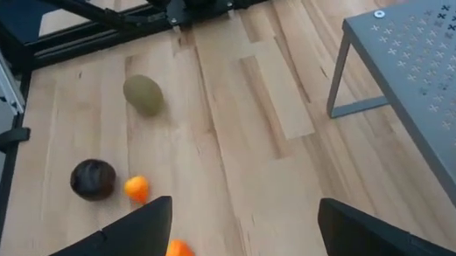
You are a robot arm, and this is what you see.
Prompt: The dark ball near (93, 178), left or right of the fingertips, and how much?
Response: The arm's lateral step to align the jaws with the dark ball near (93, 178) is 183 millimetres to the left.

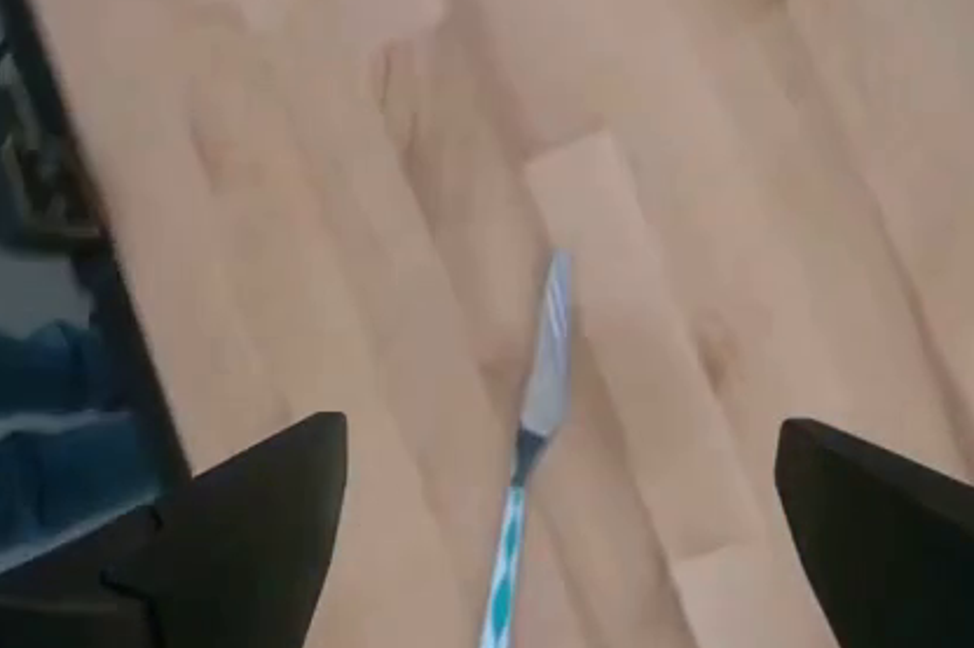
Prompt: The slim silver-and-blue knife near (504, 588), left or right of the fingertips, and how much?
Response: The arm's lateral step to align the jaws with the slim silver-and-blue knife near (504, 588) is 11 millimetres to the left.

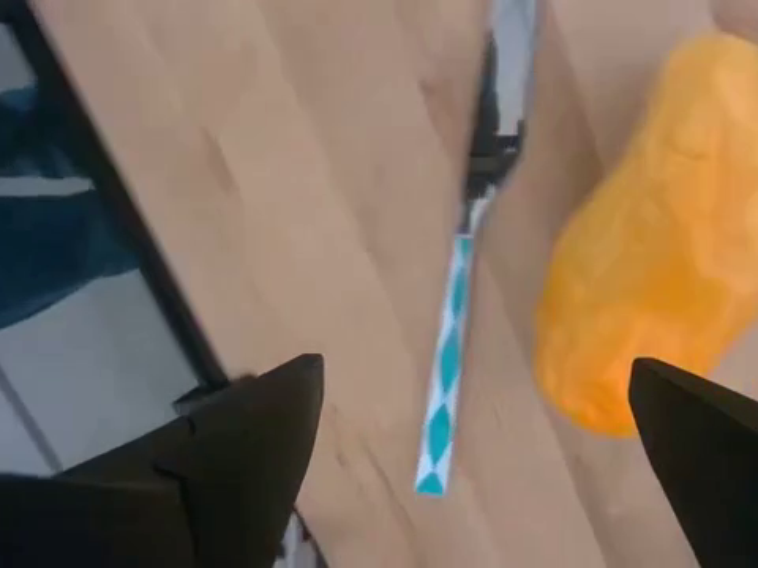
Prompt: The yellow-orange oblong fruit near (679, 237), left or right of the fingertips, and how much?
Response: The arm's lateral step to align the jaws with the yellow-orange oblong fruit near (679, 237) is 52 millimetres to the right.

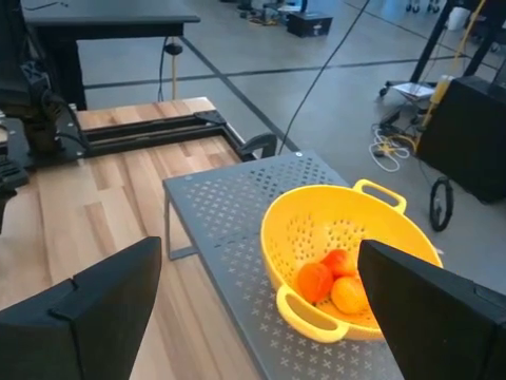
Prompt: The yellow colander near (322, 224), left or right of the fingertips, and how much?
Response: The arm's lateral step to align the jaws with the yellow colander near (322, 224) is 79 millimetres to the right.

